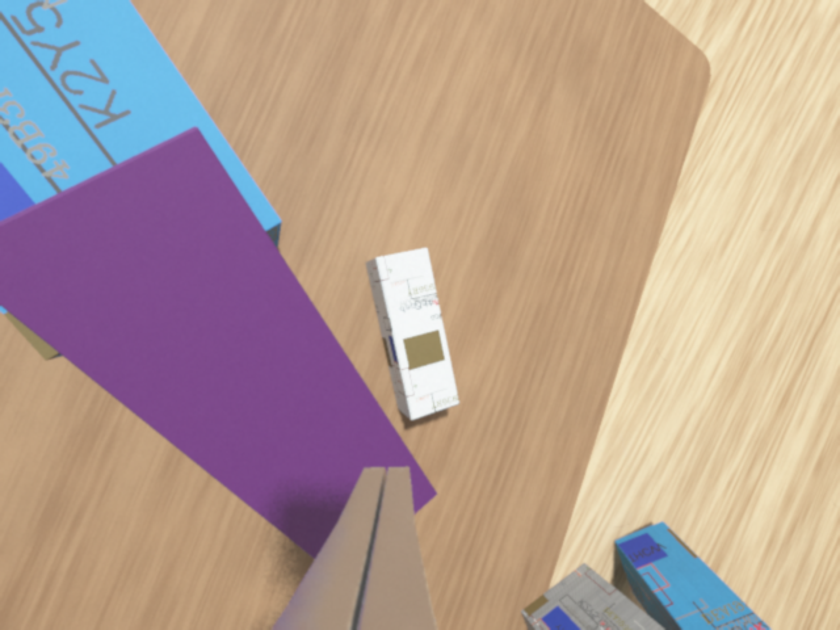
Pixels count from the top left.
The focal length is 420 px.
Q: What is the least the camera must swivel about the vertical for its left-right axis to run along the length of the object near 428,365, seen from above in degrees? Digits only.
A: 77
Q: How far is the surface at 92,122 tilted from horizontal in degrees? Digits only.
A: 0
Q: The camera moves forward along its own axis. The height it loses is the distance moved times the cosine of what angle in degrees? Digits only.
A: 20
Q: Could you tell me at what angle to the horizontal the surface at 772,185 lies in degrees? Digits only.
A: 0
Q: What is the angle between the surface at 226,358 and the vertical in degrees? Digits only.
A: 66
